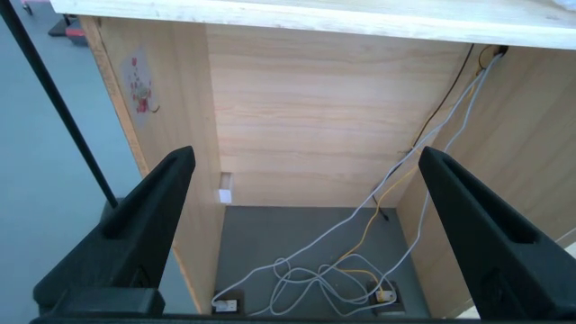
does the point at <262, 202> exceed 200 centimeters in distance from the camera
no

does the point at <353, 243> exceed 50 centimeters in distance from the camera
yes

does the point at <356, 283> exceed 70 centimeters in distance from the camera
yes

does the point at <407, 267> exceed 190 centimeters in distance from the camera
no

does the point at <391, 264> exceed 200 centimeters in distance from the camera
no

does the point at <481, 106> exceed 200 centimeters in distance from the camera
no

